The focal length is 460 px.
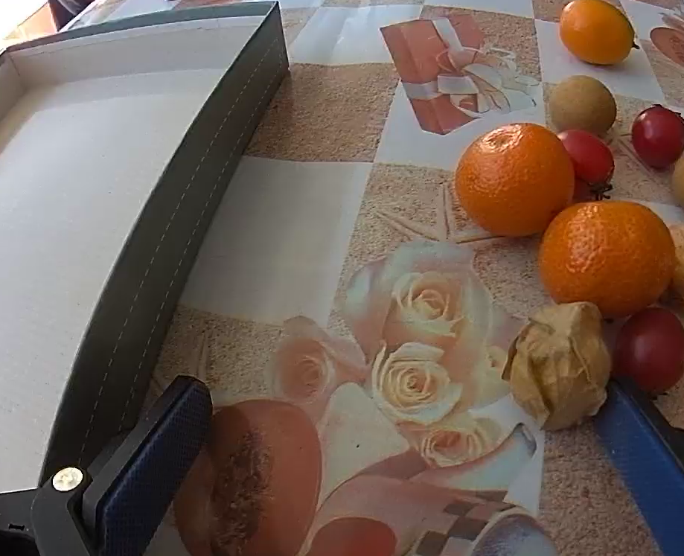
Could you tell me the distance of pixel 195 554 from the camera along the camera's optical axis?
10.0 cm

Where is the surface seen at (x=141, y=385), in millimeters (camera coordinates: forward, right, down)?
(122, -59, 31)

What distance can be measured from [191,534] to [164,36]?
0.713ft

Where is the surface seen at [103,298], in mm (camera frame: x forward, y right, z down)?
(101, -59, 6)

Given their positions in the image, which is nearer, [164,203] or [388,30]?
[164,203]

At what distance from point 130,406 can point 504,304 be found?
0.11 meters

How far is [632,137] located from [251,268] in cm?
14.7

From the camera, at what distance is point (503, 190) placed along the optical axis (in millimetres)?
117

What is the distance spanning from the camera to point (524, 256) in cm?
13.2

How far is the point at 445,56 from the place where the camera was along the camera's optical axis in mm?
191

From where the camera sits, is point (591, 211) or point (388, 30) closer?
point (591, 211)

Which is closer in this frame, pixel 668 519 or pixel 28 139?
pixel 668 519

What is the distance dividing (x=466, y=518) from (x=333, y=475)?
0.03 metres

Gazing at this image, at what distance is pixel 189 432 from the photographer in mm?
105

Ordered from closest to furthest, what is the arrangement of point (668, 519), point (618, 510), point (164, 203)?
point (668, 519)
point (618, 510)
point (164, 203)

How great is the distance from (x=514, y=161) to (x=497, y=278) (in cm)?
3.5

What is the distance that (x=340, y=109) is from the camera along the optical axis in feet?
0.59

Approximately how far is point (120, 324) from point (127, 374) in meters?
0.01

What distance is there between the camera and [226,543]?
0.332 ft

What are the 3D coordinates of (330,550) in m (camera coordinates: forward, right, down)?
(0.097, -0.005, 0.066)

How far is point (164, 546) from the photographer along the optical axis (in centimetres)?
10.2

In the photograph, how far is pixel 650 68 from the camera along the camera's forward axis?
175mm

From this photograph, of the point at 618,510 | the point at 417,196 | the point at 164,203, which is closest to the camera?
the point at 618,510
